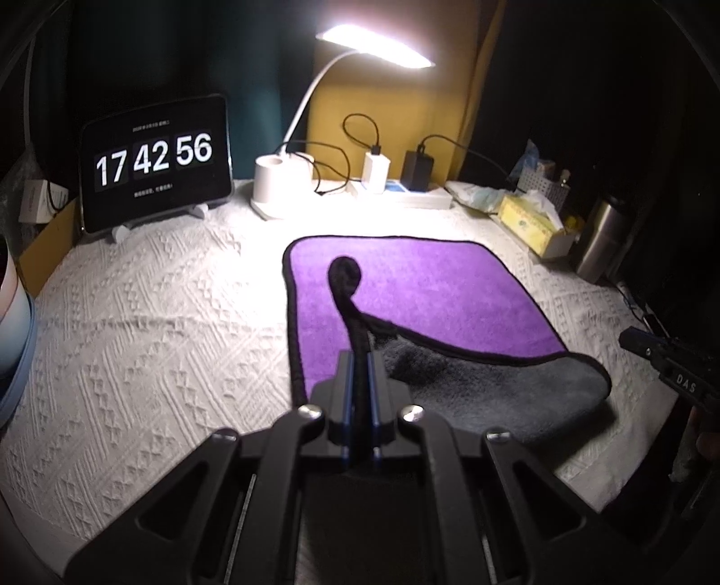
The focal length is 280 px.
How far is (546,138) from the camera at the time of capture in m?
0.479

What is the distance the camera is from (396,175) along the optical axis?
1.613ft

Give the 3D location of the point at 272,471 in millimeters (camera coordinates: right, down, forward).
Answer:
(-21, 43, 53)

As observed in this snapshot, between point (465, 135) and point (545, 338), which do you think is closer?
point (545, 338)

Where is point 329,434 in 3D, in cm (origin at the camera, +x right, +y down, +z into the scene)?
(-0.9, 4.3, 7.4)

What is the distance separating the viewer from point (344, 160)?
46.1cm

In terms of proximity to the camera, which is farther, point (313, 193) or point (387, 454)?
point (313, 193)

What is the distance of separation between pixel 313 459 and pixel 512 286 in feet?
1.143

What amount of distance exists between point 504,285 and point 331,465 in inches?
13.26

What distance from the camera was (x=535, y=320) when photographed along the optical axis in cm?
28.6

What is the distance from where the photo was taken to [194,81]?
0.288 meters

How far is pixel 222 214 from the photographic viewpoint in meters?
0.356

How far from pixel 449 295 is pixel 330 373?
0.542ft

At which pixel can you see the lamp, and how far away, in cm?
(269, 189), 36.7 cm

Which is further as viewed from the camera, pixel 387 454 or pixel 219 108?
pixel 219 108

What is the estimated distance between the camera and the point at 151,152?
0.924ft

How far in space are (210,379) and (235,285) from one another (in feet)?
0.355

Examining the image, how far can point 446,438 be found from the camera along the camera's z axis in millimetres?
66
